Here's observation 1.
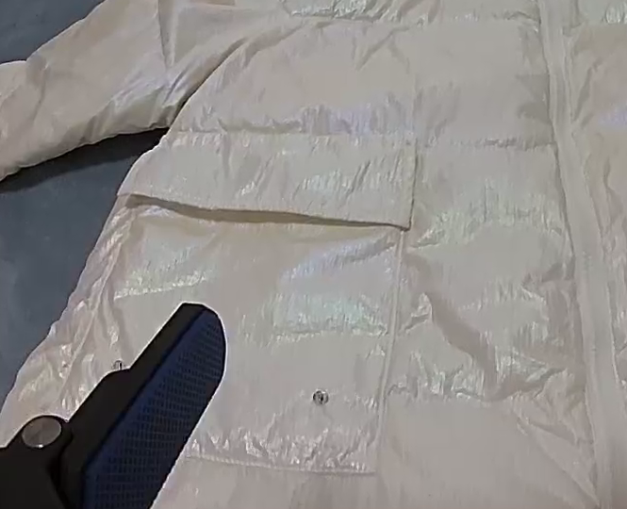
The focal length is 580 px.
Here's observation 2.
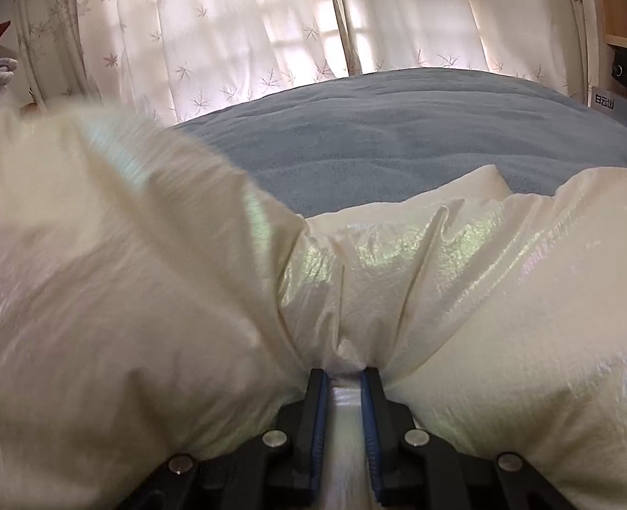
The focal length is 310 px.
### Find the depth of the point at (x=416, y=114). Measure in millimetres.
393 millimetres.

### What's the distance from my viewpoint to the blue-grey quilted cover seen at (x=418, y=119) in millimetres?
378 millimetres.

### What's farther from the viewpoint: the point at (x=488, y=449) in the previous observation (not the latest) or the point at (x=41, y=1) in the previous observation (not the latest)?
The point at (x=41, y=1) in the previous observation (not the latest).

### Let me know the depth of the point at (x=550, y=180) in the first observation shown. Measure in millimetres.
302 millimetres.

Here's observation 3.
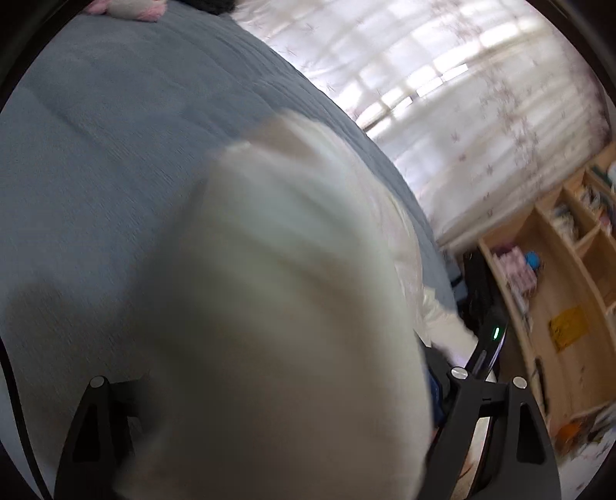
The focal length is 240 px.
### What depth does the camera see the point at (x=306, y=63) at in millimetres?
736 millimetres.

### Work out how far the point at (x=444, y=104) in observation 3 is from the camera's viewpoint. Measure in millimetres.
757 millimetres.

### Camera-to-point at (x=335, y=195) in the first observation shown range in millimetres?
327 millimetres.

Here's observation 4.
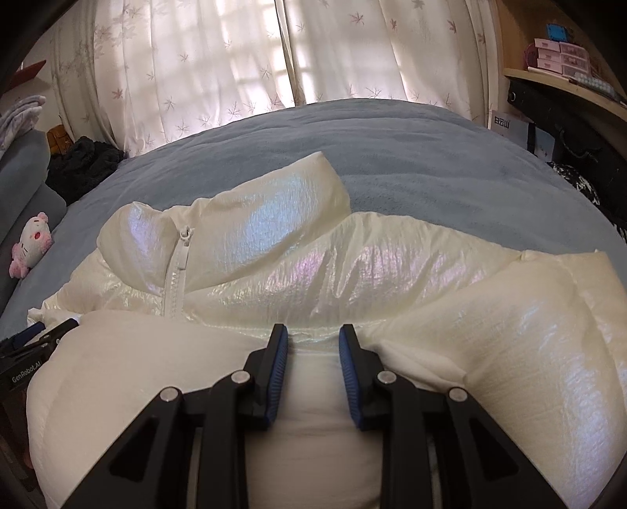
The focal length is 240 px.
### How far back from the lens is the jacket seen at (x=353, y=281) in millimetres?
132 millimetres.

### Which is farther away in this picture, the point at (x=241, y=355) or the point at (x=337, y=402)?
The point at (x=241, y=355).

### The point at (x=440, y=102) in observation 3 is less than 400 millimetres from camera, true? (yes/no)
No.

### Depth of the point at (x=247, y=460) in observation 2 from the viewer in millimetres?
61 millimetres.

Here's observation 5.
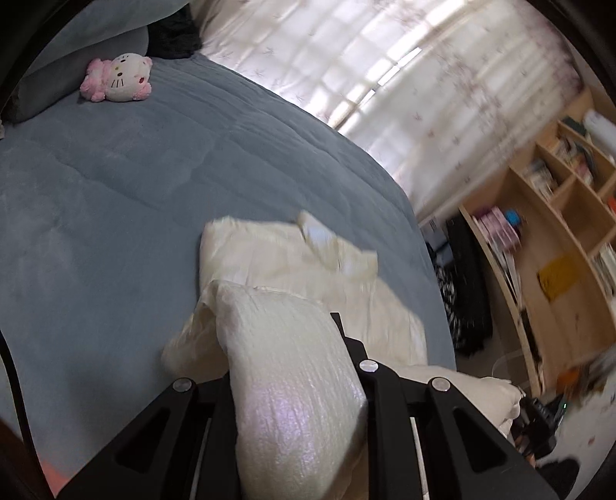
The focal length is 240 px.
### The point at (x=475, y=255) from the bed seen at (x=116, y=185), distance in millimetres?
1461 millimetres.

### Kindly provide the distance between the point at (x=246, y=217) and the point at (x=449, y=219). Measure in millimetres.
1242 millimetres.

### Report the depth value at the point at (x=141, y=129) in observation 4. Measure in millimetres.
814 millimetres.

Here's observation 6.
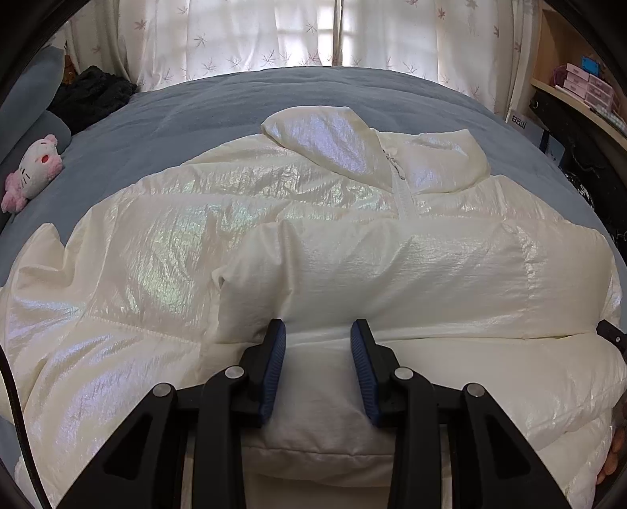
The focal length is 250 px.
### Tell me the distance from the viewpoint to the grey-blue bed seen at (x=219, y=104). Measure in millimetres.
395 millimetres.

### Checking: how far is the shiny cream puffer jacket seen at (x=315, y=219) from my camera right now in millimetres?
138 millimetres.

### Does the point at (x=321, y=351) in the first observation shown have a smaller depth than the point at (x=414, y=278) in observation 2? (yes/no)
No.

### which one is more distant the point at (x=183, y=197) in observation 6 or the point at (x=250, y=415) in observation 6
The point at (x=183, y=197) in observation 6.

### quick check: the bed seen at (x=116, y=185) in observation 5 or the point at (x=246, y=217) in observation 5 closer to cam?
The bed seen at (x=116, y=185) in observation 5.

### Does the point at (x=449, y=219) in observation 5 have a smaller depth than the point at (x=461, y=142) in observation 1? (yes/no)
No.

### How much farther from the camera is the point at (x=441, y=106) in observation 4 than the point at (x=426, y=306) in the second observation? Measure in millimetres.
584 millimetres.

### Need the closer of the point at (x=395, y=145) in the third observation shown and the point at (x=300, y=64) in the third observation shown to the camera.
The point at (x=300, y=64) in the third observation shown.

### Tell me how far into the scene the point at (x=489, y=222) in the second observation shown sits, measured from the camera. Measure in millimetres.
115 millimetres.

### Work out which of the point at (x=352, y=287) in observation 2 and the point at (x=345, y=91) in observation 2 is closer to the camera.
The point at (x=352, y=287) in observation 2.

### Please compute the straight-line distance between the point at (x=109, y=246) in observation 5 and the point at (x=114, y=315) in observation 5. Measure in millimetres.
97 millimetres.

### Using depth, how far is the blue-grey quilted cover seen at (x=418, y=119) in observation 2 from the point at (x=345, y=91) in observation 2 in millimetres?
316 millimetres.

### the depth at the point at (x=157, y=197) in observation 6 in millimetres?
148 millimetres.

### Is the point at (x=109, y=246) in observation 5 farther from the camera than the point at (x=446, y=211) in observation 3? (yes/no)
No.

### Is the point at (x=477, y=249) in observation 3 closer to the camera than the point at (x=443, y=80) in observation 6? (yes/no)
No.

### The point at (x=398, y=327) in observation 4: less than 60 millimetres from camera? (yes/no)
No.

